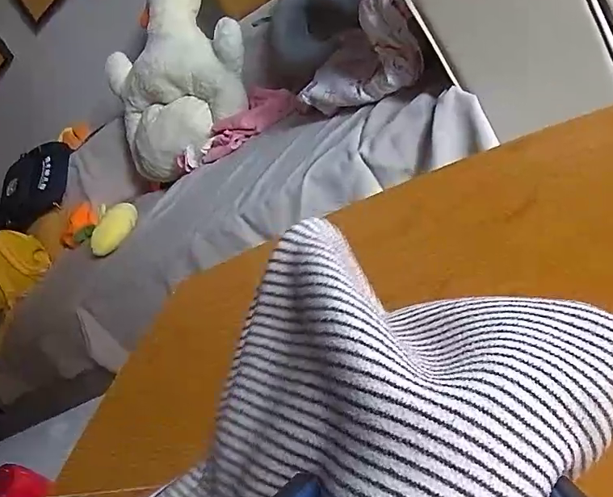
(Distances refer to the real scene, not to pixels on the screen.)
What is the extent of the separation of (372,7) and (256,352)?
857 millimetres

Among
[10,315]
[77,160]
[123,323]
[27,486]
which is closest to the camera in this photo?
[27,486]

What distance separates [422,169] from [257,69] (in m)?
0.766

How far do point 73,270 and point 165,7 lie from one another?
0.789 metres

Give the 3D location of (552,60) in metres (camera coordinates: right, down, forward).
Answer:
(0.333, -0.277, 0.776)

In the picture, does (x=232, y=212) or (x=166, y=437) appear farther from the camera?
(x=232, y=212)

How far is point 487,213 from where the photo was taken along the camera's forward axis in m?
0.349

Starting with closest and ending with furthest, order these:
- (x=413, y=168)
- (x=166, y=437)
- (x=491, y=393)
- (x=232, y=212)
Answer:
(x=491, y=393), (x=166, y=437), (x=413, y=168), (x=232, y=212)

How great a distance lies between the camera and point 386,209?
0.443 meters

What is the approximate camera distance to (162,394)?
1.406ft

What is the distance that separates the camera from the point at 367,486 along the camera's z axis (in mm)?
121

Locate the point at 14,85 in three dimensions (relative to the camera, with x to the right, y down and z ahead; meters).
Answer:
(-1.237, -0.706, 2.250)

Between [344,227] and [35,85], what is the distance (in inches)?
86.28

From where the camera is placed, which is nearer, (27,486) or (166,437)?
(166,437)

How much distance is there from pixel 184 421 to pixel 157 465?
36 mm

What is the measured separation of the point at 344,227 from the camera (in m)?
0.462

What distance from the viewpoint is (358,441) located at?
5.10 inches

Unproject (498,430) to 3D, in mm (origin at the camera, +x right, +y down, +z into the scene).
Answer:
(41, 39, 121)

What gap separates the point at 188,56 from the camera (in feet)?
5.104

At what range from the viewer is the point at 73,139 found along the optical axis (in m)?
2.176

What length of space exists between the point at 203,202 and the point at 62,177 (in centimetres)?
108.2

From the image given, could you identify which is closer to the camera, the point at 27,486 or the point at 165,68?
the point at 27,486

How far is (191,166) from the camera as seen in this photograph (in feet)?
5.212
